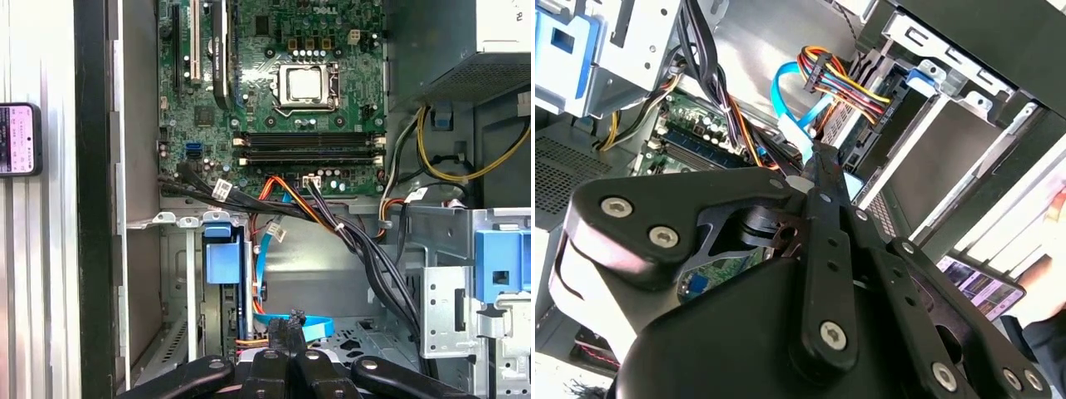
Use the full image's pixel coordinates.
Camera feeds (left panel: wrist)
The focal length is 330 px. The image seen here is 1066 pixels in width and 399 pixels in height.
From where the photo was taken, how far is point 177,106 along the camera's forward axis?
13.95 inches

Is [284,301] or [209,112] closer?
[209,112]

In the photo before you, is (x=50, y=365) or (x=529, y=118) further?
(x=50, y=365)

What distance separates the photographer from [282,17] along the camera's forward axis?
0.36m

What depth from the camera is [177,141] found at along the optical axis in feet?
1.16

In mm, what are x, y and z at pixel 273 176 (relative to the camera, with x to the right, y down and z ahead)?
(8, -27, 329)

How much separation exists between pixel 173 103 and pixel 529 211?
32.8cm

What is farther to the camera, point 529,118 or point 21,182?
point 21,182

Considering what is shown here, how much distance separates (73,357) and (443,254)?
40.2 centimetres

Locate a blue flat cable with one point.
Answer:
(312, 326)

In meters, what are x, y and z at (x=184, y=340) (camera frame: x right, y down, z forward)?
(-0.075, 0.127, 0.302)

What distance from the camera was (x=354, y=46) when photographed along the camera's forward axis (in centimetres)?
35.9

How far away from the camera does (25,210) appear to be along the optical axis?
36.7cm

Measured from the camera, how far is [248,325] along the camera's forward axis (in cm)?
22.8

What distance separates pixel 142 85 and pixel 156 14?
105 millimetres

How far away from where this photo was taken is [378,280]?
0.858 feet

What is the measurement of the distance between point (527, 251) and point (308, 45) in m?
0.28

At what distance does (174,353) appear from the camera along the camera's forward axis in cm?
27.8
